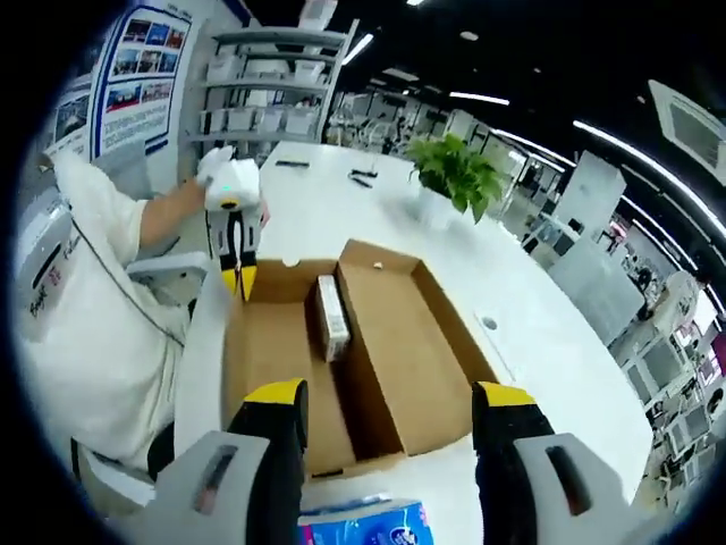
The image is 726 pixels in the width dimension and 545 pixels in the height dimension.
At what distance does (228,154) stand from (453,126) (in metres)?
6.438

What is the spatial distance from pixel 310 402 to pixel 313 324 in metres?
0.136

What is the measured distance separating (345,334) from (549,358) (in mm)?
513

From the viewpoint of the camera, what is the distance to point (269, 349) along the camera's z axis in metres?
0.312

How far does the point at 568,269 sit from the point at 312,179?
46.83 inches

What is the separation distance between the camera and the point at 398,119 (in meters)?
5.058

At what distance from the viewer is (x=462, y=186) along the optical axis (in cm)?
68.2

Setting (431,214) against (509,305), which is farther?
(431,214)

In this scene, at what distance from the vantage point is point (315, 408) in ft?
0.873

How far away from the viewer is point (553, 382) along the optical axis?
40.6cm

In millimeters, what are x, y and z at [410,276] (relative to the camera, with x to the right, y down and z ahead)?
(51, -1, 445)

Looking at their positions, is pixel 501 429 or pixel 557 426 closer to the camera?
pixel 501 429

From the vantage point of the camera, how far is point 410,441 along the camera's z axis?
0.190 meters

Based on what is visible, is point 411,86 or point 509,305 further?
point 411,86

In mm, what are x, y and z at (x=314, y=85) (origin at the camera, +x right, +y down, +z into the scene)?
(-612, -1724, 1571)

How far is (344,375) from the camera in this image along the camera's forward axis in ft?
1.043

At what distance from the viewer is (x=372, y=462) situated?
0.163 meters
